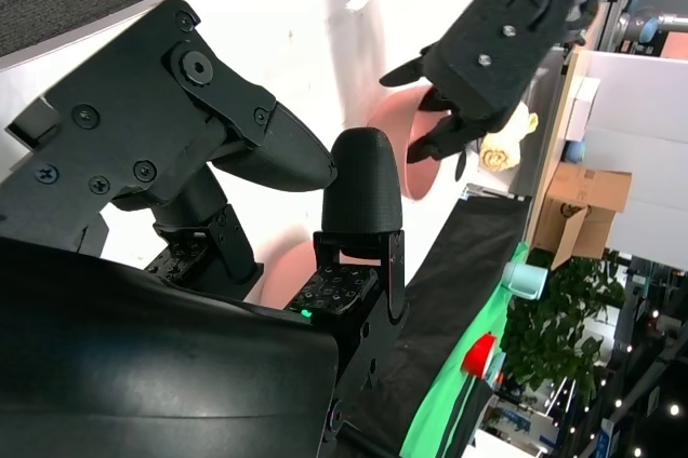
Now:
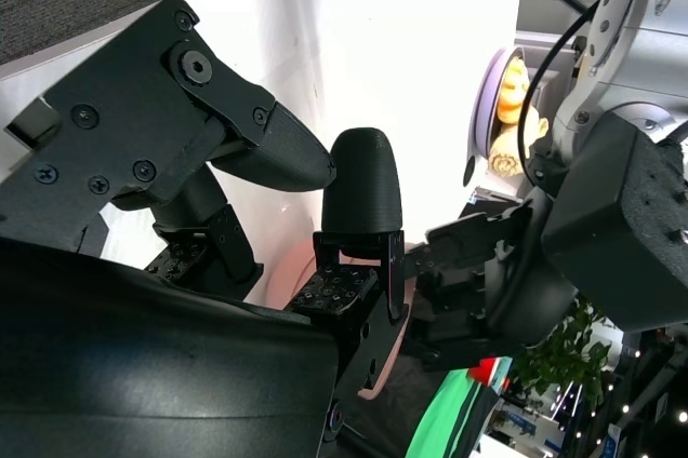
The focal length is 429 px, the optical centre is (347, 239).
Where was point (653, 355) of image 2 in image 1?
[645, 350]
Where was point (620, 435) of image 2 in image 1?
[613, 430]
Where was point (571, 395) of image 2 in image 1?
[565, 391]
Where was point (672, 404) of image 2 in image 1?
[663, 397]
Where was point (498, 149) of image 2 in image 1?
[488, 144]
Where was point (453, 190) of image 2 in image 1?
[445, 186]
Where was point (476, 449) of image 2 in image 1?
[471, 444]
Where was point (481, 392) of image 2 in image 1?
[476, 386]
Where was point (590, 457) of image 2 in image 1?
[584, 452]
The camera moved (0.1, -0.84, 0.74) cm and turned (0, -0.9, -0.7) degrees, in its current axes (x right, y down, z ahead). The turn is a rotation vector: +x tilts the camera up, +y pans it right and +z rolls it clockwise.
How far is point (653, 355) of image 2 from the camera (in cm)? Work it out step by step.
In image 1: (645, 350)
Lens distortion: small
Without the rotation = (645, 350) rotated by (0, 0.9, 0.7) degrees = (654, 355)
Shift in x = 654 - 653 = 1 px, too small to triangulate
Depth ≈ 475.7 cm
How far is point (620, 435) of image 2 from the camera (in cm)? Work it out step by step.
In image 1: (613, 430)
Lens distortion: small
Without the rotation = (613, 430) rotated by (0, 0.9, 0.7) degrees = (620, 435)
Shift in x = 620 - 620 = 0 px, too small to triangulate
Depth ≈ 486.4 cm
